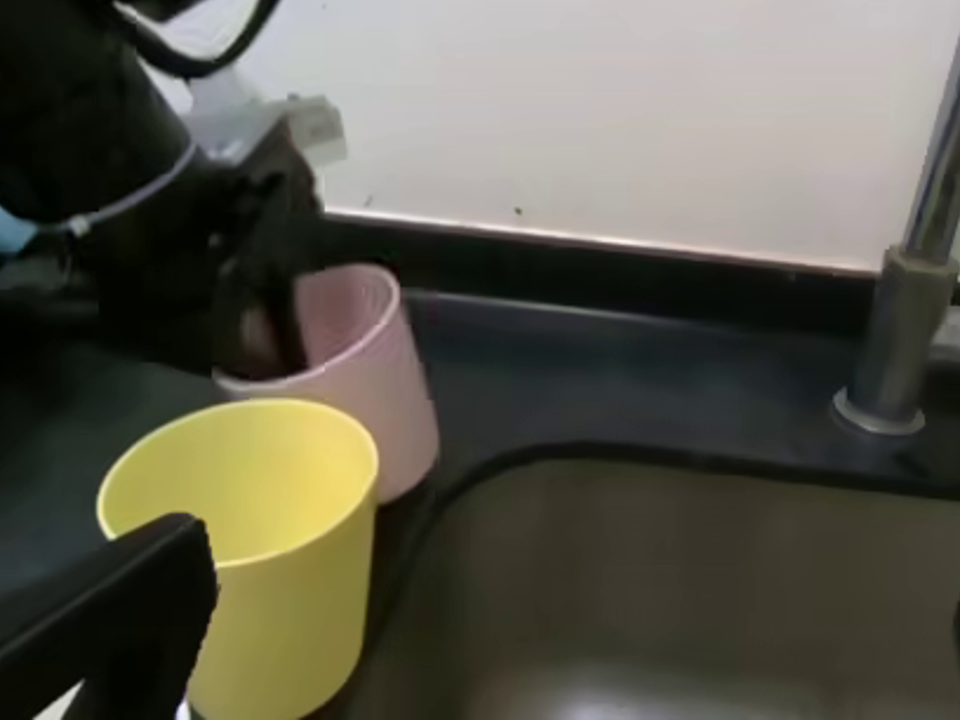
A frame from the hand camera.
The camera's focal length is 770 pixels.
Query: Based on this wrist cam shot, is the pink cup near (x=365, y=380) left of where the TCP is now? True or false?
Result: True
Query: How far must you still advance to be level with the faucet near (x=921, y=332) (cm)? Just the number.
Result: 27.1
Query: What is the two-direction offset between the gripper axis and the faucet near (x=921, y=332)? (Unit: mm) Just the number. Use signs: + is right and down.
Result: 168, 127
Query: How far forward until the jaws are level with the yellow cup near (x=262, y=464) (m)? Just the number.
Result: 0.129
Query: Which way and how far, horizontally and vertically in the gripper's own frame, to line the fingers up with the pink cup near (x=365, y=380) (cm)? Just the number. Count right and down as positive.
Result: -8.6, 8.9
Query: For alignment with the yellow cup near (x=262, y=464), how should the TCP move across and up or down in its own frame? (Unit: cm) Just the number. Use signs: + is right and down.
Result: -11.3, 9.9
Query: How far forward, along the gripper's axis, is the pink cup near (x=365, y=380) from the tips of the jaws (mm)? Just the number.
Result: 168
